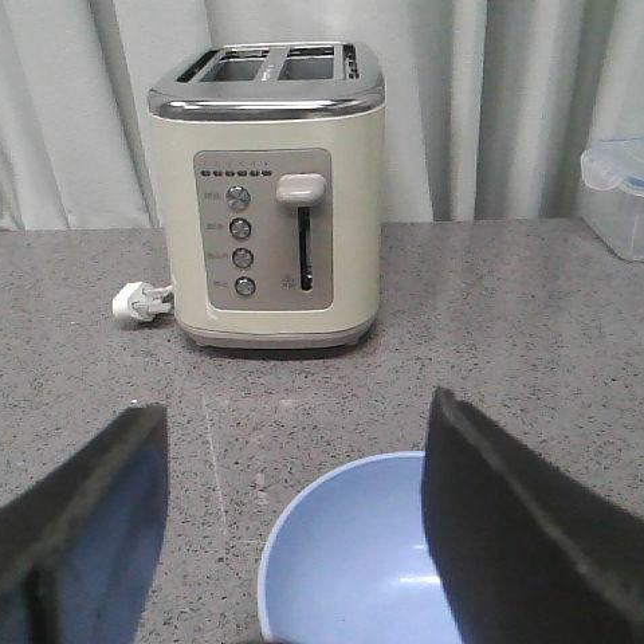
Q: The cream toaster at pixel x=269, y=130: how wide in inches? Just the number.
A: 5.6
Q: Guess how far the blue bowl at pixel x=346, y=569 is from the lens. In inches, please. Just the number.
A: 11.5
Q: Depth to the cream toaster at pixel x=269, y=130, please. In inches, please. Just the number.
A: 15.0
